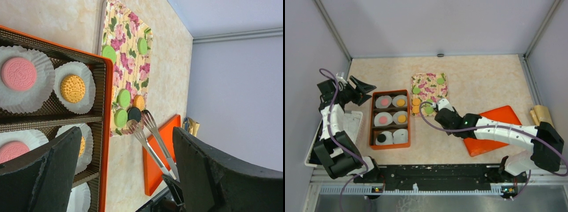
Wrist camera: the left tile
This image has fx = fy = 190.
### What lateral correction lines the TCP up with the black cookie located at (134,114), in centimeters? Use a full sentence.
Laterally, the black cookie located at (134,114) lies away from the gripper tips by 2.2 cm to the right.

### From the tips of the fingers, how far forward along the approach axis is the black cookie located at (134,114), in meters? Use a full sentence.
In the pointing direction, the distance still to close between the jaws and the black cookie located at (134,114) is 0.224 m.

